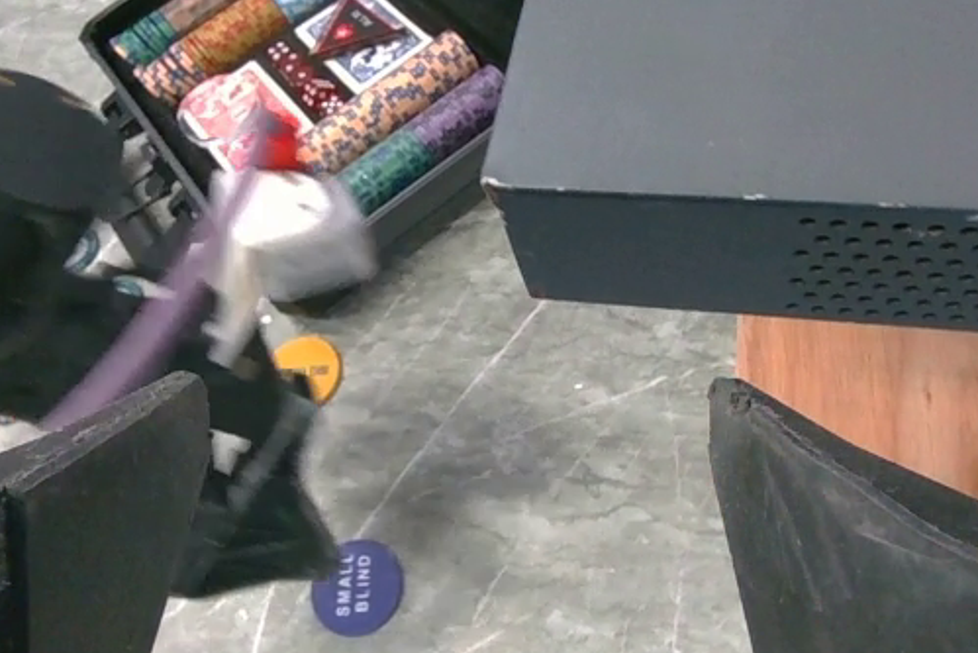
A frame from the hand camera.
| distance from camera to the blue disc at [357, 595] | 43.1cm |
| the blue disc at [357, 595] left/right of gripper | left |
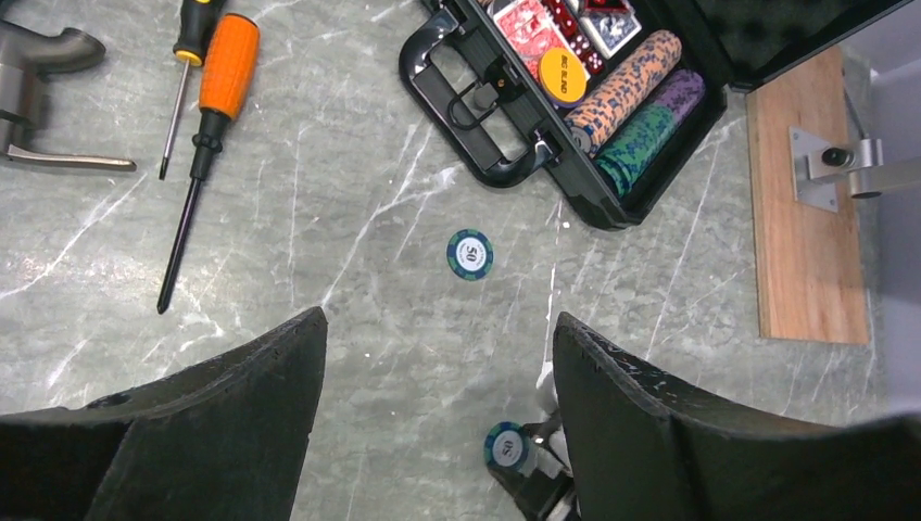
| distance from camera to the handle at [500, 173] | 36.6cm |
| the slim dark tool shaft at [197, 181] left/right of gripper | left |
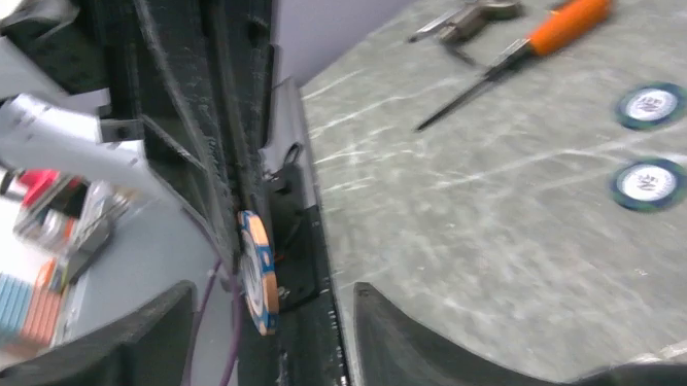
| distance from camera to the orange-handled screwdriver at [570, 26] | 37.5cm |
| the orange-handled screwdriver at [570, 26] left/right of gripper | right |
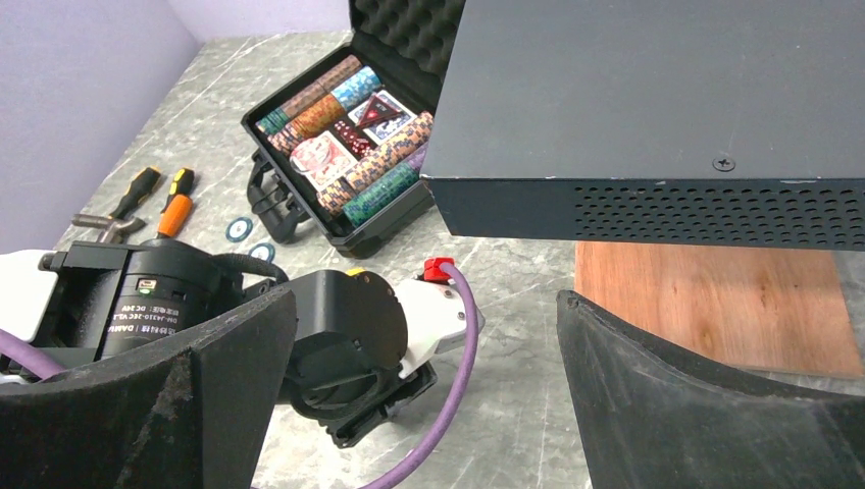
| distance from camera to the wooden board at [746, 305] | 39.0cm |
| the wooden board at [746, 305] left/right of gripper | right |
